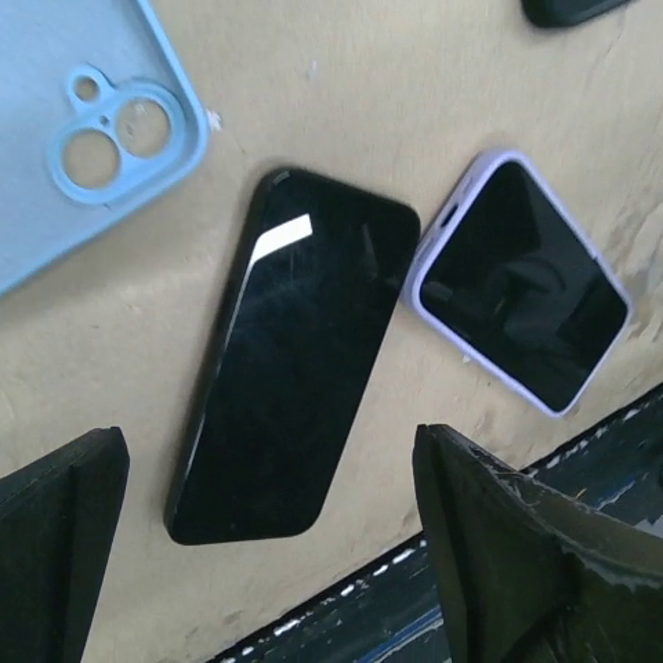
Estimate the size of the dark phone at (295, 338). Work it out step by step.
Real size ≈ 14.4 cm
Endpoints: (228, 540), (346, 186)
Size in pixels = √((346 - 228)² + (540 - 186)²) = 373 px
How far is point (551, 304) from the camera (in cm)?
27.8
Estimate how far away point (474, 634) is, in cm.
10.6
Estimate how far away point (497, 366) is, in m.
0.276
